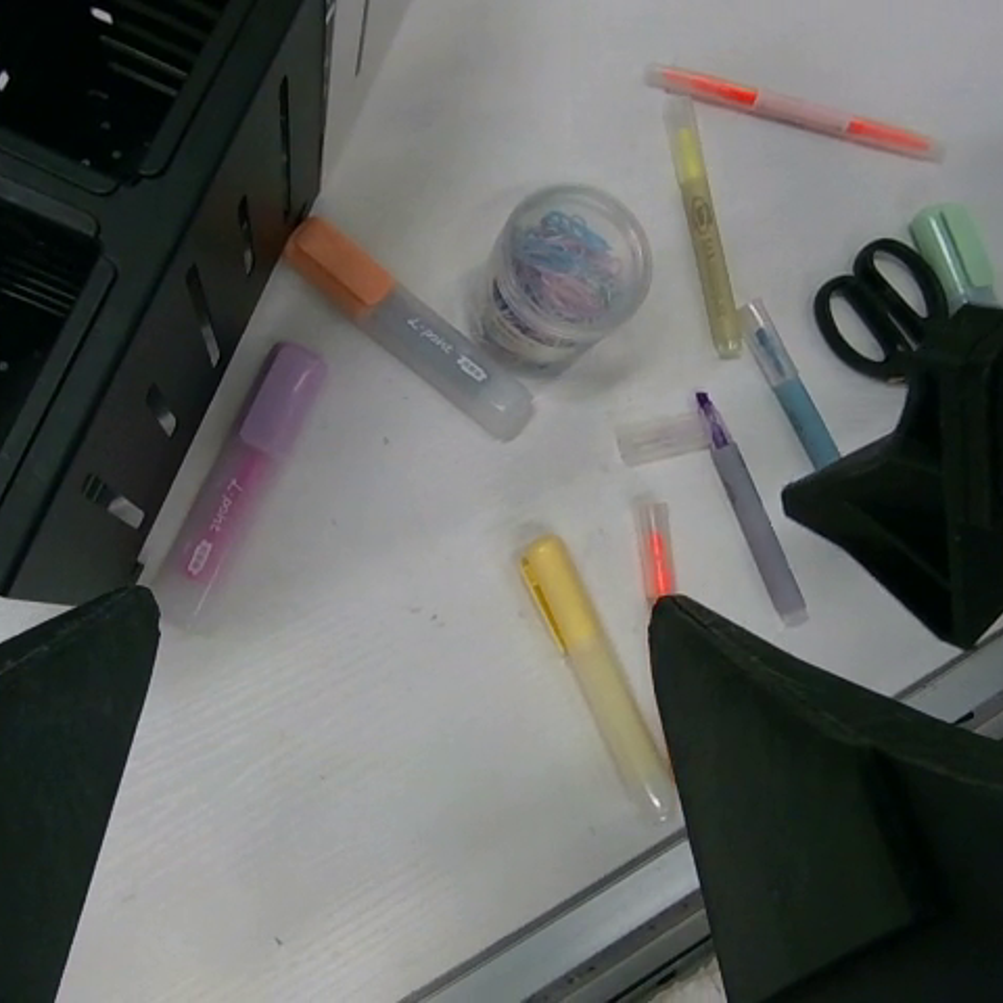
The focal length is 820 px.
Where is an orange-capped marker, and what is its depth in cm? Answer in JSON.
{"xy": [406, 331], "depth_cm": 32.6}
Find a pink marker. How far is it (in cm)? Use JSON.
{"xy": [239, 485], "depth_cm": 30.5}
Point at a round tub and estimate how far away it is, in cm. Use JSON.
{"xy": [563, 272], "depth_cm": 30.2}
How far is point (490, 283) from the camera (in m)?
0.307
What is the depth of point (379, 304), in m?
0.324
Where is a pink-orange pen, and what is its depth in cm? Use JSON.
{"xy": [792, 109], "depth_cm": 37.5}
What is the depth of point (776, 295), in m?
0.368
